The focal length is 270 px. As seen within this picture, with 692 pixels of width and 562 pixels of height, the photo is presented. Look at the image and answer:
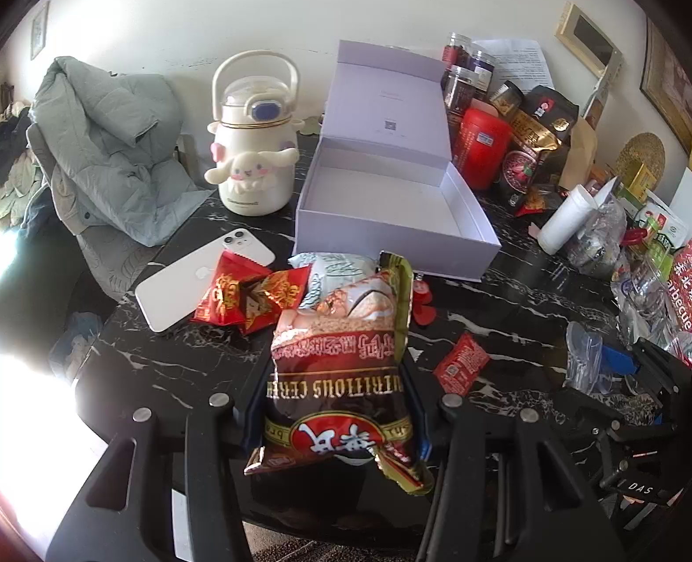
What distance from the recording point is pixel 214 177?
0.242 metres

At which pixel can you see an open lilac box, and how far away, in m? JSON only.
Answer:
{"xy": [389, 200], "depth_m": 0.389}

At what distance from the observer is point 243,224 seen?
0.310 metres

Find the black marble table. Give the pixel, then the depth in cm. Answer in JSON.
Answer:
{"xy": [168, 359], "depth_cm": 18.8}

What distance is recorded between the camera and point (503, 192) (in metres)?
0.463

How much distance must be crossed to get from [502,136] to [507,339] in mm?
375

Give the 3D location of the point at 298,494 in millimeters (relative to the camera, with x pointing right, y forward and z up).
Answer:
(-32, 143, -150)

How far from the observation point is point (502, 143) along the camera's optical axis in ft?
1.310

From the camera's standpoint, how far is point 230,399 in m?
0.073

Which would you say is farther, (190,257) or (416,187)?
(416,187)

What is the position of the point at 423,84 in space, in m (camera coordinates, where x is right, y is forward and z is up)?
(0.166, 0.437, 0.407)

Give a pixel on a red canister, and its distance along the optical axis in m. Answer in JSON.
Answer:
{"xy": [484, 147], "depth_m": 0.412}

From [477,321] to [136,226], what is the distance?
73.9 cm

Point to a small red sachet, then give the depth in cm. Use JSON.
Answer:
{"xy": [461, 363], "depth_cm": 22.3}

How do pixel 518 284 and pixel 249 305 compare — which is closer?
pixel 249 305

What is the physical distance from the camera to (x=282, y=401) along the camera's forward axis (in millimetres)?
75

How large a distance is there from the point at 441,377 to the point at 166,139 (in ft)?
3.055

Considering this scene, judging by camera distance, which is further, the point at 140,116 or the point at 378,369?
the point at 140,116

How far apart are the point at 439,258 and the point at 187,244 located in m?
0.287

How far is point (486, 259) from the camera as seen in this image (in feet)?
0.917

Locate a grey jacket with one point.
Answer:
(111, 143)

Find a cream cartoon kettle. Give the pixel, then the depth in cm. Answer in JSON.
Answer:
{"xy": [254, 152], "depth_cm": 23.8}

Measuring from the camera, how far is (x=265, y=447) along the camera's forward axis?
73mm
